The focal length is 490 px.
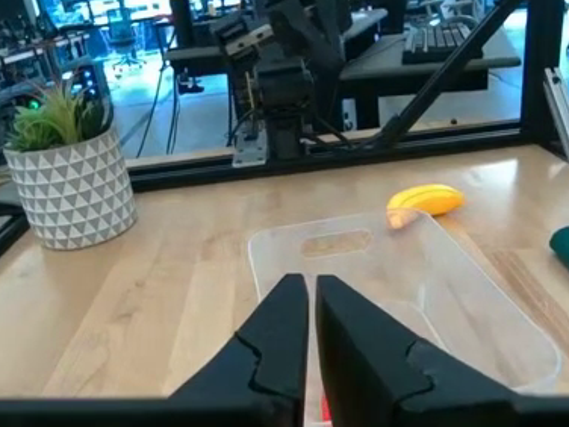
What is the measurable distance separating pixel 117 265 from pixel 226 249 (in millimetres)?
118

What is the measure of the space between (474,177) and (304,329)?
0.586 m

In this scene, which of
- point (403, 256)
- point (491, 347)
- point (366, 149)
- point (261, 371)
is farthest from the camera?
point (366, 149)

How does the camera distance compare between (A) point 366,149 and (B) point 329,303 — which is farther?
(A) point 366,149

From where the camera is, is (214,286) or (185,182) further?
(185,182)

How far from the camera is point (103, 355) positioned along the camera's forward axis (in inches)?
15.16

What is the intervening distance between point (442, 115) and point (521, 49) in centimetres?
21.2

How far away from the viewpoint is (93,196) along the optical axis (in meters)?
0.545

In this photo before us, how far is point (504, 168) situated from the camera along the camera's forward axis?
0.628 meters

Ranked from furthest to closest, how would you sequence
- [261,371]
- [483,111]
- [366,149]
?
[483,111] > [366,149] > [261,371]

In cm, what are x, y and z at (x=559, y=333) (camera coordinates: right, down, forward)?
(19.3, 8.5, 34.8)

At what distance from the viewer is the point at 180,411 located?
0.035 meters

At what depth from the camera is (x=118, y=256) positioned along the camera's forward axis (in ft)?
1.753

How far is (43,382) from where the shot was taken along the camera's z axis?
363 millimetres

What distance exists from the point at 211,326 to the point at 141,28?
14.582 ft

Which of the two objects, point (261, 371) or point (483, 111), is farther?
point (483, 111)

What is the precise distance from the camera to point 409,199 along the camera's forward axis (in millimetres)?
519

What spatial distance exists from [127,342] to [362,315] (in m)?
0.354

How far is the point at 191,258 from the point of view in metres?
0.512

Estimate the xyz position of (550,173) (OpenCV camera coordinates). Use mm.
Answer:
(319, -48, 597)

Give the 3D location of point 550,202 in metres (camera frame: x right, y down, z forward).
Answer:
(0.283, -0.012, 0.531)

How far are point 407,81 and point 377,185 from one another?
0.432 meters

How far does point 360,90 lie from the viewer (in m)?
1.013
